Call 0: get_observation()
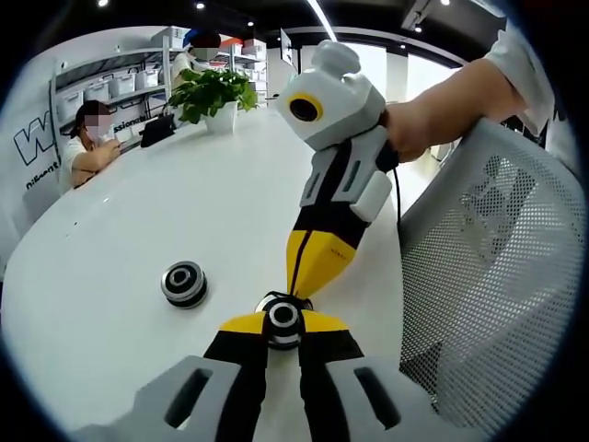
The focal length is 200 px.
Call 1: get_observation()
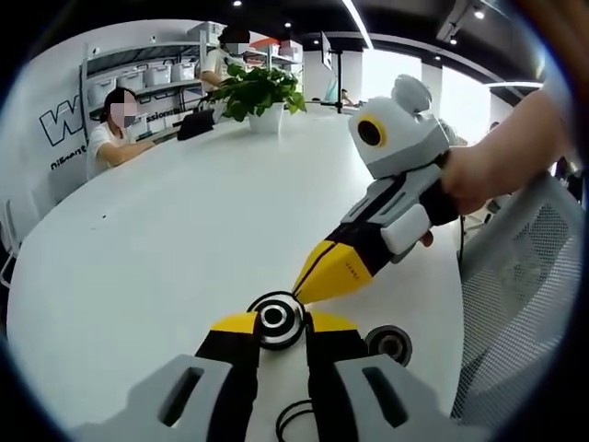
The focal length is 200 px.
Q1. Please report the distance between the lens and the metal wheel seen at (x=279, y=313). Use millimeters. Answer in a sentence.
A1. The camera's distance to the metal wheel seen at (x=279, y=313) comes out to 129 millimeters.

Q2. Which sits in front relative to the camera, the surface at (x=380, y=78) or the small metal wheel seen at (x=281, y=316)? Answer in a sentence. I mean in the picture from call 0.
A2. Comparing how far the surface at (x=380, y=78) and the small metal wheel seen at (x=281, y=316) are from the camera, the nearer is the small metal wheel seen at (x=281, y=316).

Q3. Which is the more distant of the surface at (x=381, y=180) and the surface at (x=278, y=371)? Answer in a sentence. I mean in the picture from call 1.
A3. Between the surface at (x=381, y=180) and the surface at (x=278, y=371), the object deeper in the scene is the surface at (x=381, y=180).

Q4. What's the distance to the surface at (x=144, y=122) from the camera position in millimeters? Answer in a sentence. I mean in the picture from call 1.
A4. In camera coordinates, the surface at (x=144, y=122) has a depth of 1439 millimeters.

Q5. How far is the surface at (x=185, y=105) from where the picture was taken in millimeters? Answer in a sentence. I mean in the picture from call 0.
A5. Along the camera's viewing axis, the surface at (x=185, y=105) is 581 millimeters out.

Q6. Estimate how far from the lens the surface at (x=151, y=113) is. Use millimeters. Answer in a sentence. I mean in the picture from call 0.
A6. The distance from the camera to the surface at (x=151, y=113) is 1900 millimeters.

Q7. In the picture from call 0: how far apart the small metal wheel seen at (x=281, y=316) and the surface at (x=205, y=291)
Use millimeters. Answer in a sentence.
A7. Going straight from the small metal wheel seen at (x=281, y=316) to the surface at (x=205, y=291) covers 71 millimeters.

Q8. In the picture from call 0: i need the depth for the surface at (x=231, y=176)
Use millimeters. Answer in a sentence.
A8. The estimated depth of the surface at (x=231, y=176) from the camera is 339 millimeters.

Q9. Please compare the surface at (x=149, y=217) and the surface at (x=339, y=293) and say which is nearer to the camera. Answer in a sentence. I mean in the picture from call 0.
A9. Of the surface at (x=149, y=217) and the surface at (x=339, y=293), the shallower in depth is the surface at (x=339, y=293).

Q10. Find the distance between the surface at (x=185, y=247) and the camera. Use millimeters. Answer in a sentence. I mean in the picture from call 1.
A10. The surface at (x=185, y=247) appears at a camera distance of 211 millimeters.

